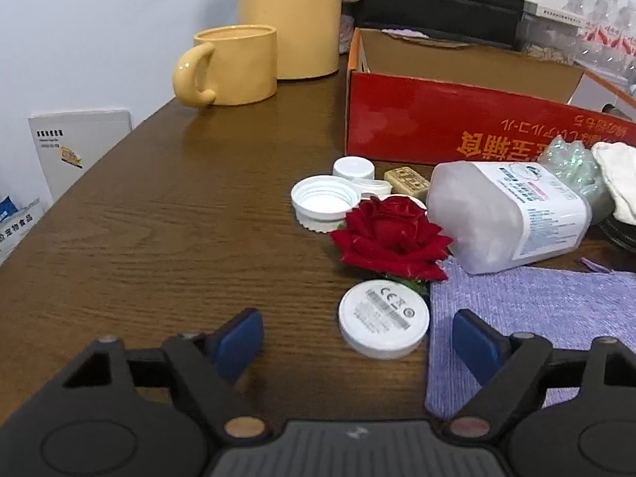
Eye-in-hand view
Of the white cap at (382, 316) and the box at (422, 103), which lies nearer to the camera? The white cap
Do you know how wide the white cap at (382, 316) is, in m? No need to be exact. 0.04 m
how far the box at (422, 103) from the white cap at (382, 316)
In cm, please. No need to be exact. 16 cm
